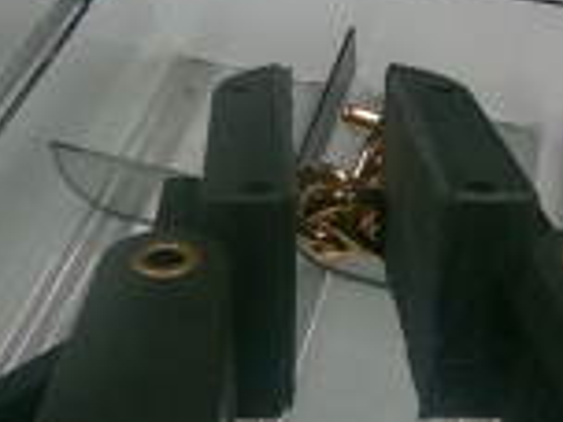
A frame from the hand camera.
**Depth estimate for point (142, 253), please. Roughly is fine. Write numbers in words.**
Eight centimetres.

**Depth estimate for point (20, 331), please. Roughly is fine. Write numbers in words.**
Nineteen centimetres.

**Depth estimate for point (198, 161), please. Roughly is fine. Write numbers in words.**
Twenty-two centimetres.

**Depth estimate for point (227, 135), please. Roughly is fine. Write numbers in words.**
Nine centimetres.

